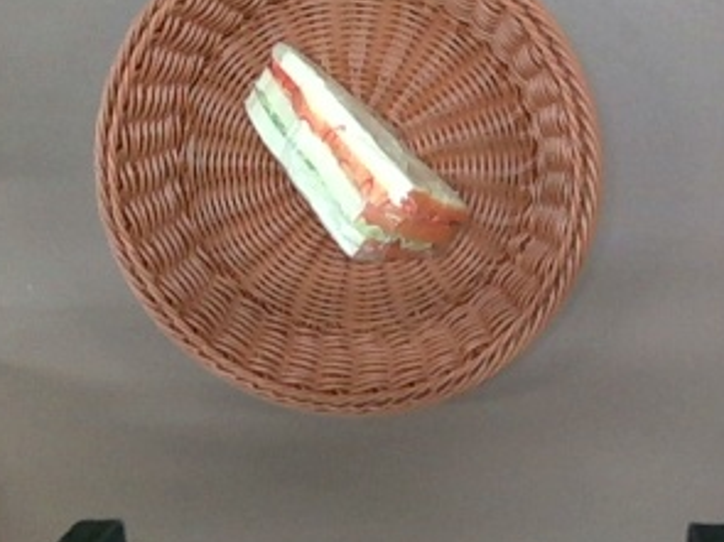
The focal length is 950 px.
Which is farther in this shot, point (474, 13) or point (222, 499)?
point (222, 499)

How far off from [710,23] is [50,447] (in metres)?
0.516

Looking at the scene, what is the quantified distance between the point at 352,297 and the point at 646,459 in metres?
0.227

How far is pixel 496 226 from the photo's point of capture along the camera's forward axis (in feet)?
1.944

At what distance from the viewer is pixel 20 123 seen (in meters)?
0.630

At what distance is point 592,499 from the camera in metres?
0.640

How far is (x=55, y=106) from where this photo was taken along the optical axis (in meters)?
0.625

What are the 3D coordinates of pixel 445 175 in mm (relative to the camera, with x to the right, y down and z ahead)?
(52, -59, 586)

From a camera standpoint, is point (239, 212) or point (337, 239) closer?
point (337, 239)

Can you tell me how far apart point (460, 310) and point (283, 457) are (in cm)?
16.4

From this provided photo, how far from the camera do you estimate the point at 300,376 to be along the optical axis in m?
0.601

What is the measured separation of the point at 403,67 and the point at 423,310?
15.3cm

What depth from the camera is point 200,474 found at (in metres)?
0.669

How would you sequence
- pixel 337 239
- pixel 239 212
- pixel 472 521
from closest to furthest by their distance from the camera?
1. pixel 337 239
2. pixel 239 212
3. pixel 472 521

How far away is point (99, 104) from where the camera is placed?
2.039ft

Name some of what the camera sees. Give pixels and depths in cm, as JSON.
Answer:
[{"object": "round reddish-brown wicker basket", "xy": [185, 271], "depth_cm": 60.7}, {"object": "sandwich", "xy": [352, 153], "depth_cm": 50.3}]

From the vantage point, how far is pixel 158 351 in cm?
65.3

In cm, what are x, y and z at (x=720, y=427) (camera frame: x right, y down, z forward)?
(24.1, 10.6, 61.9)
